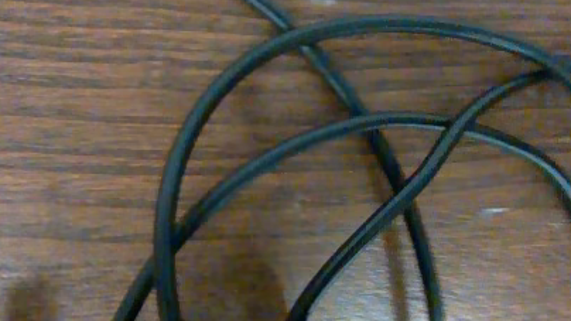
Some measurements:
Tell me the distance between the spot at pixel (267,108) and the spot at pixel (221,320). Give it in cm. 4.8 centimetres
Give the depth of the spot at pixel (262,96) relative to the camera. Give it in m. Somewhere near 0.099 metres.
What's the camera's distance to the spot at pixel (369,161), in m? That's 0.106 metres.
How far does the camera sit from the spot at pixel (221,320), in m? It's 0.099 metres away.
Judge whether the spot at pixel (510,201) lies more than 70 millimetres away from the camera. yes
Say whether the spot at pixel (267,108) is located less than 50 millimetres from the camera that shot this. no
